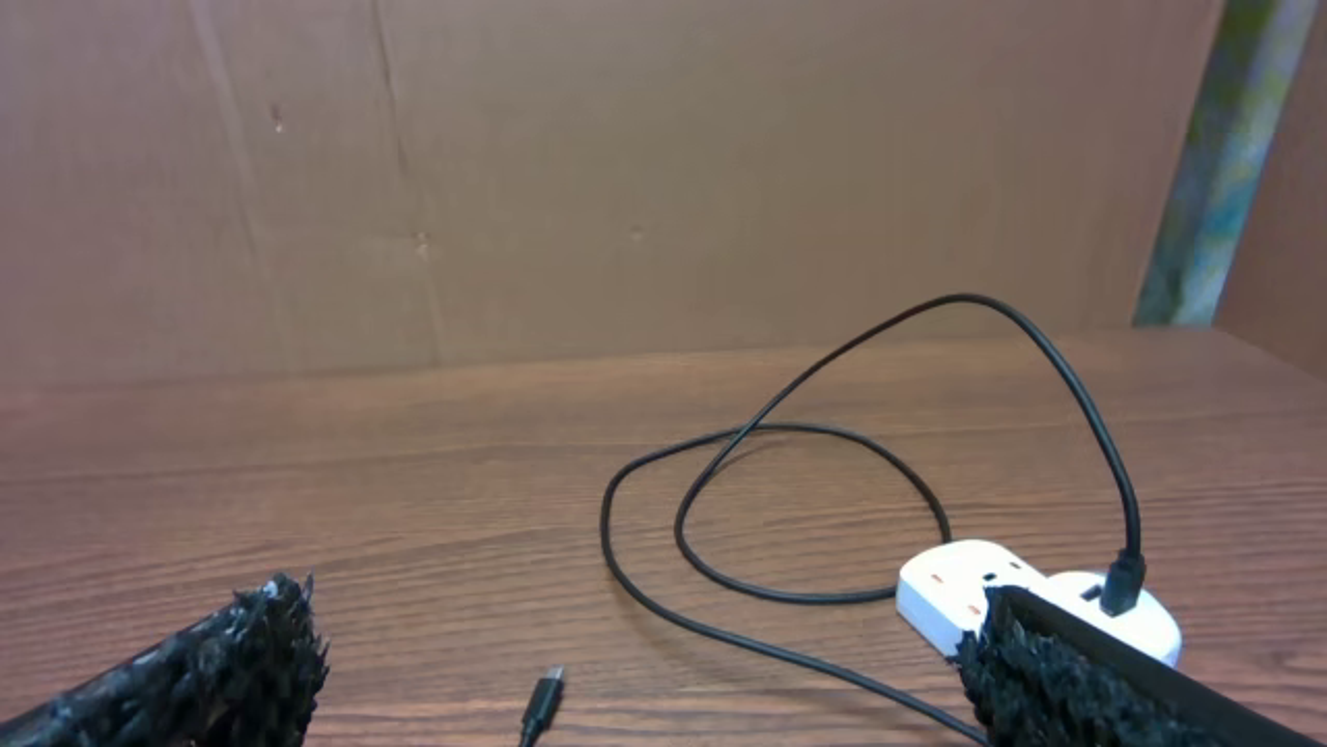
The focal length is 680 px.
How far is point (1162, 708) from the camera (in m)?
0.06
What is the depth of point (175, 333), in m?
0.63
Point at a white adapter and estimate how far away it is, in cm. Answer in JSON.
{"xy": [946, 577], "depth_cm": 32.5}
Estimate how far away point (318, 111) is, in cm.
56.0
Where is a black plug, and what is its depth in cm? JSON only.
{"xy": [1126, 571], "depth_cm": 25.1}
